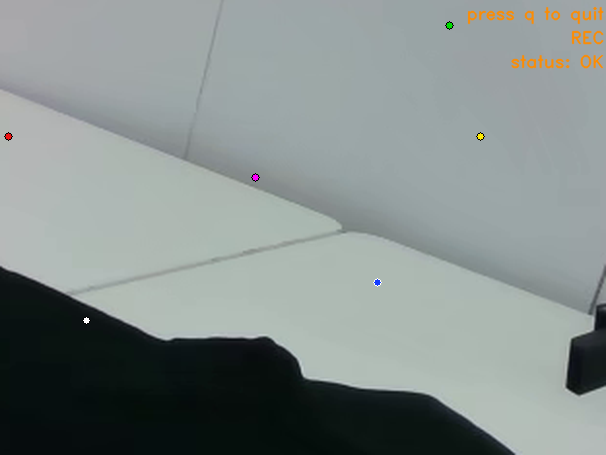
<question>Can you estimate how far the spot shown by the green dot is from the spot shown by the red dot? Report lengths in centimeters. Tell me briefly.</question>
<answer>approx 35.1 centimetres</answer>
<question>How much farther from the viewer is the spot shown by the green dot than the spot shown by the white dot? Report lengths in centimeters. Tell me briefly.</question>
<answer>Close to 31.5 centimetres.</answer>
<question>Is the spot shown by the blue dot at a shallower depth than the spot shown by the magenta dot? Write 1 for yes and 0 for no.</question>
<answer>1</answer>
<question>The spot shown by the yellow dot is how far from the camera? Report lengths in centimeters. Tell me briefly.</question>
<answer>It's 91.3 centimetres away.</answer>
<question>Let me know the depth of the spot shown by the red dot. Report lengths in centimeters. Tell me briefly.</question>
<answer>I'd say 92.3 centimetres.</answer>
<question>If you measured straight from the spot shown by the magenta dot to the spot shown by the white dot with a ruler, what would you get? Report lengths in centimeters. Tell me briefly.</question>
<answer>Best guess: 42.0 centimetres.</answer>
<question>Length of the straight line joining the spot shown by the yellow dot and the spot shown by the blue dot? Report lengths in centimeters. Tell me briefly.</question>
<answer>16.8 centimetres</answer>
